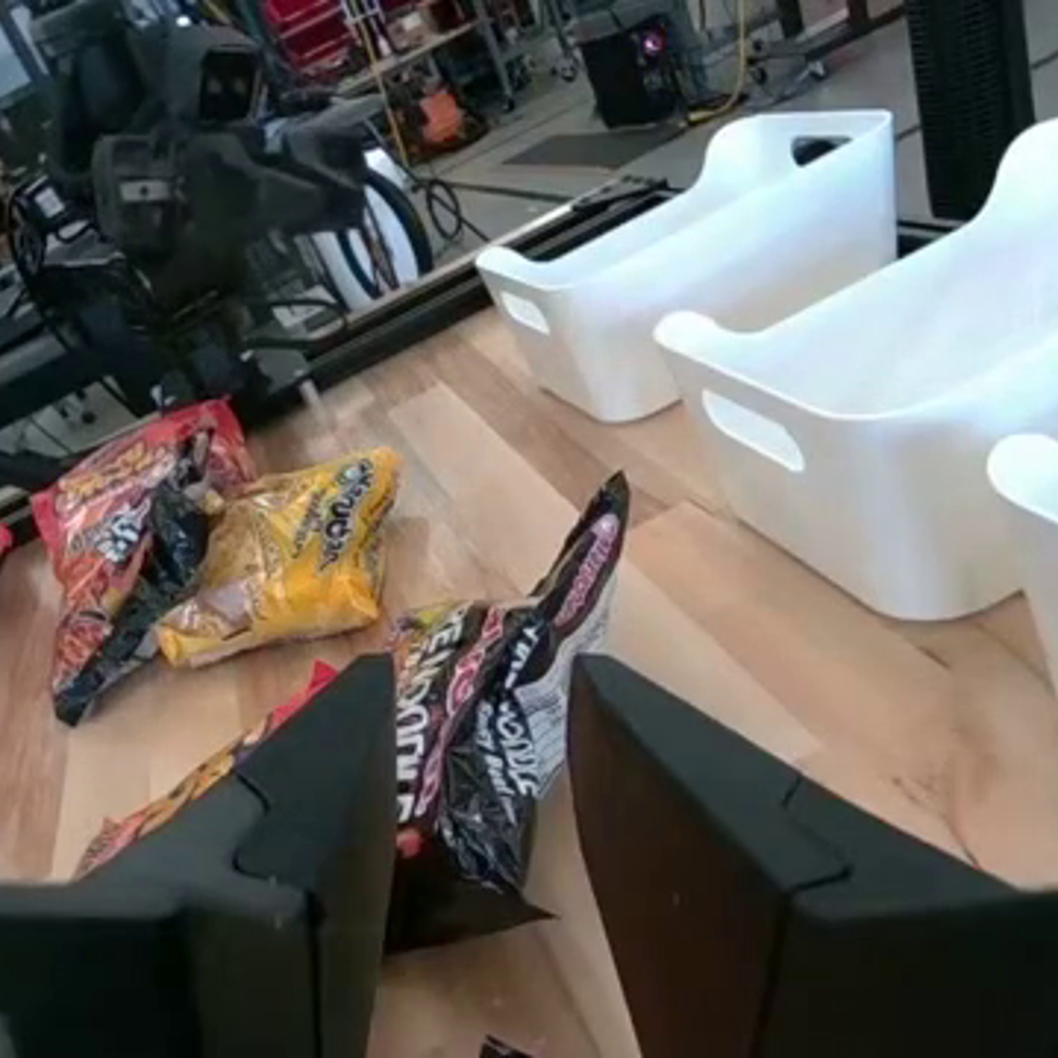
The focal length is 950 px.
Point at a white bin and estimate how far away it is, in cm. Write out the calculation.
Position in the image: (774, 233)
Edges: (526, 354), (891, 165)
Apparent size = √((891 − 526)² + (354 − 165)²) = 411 px
Real size ≈ 20.0 cm
Depth = focal length × real size / apparent size = 950 × 20.0 / 411 = 46.2 cm
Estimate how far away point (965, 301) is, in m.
0.396
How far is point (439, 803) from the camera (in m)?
0.242
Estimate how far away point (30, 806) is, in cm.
40.7
